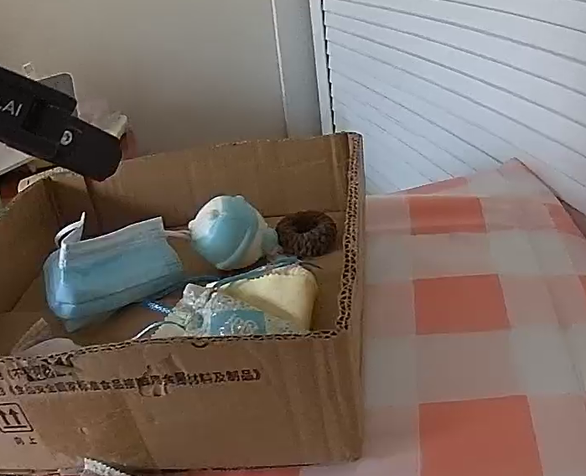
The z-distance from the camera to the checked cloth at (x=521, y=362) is 30.7 cm.
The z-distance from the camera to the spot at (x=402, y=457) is 26.5 cm.
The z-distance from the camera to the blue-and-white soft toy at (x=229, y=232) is 37.6 cm.
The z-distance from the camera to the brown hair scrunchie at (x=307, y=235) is 39.8 cm.
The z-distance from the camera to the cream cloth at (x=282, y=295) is 32.5 cm.
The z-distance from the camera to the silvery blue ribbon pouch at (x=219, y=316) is 31.2 cm.
